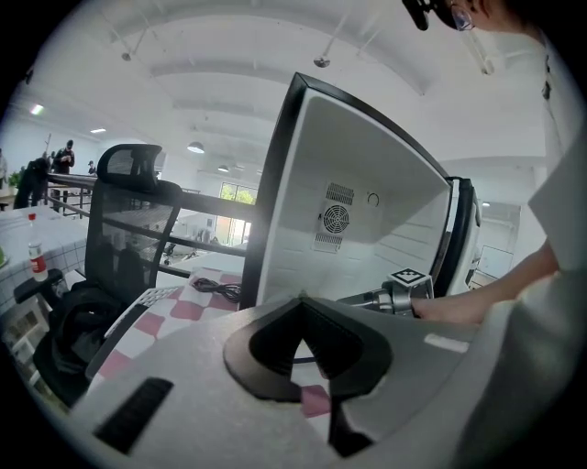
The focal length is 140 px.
The camera is separated from the spot at [257, 138] by 12 ft.
Of the spot at [207, 152] and the spot at [337, 256], the camera is closer to the spot at [337, 256].
The 3D distance between the spot at [207, 152] and the spot at [257, 138] comes to 5 ft.
Measured from the camera, the spot at [183, 157] is 11 ft away.
Between the spot at [243, 327] and the spot at [243, 152], the one closer to the camera is the spot at [243, 327].
distance from the spot at [243, 327] to the spot at [243, 152] is roughly 15 ft
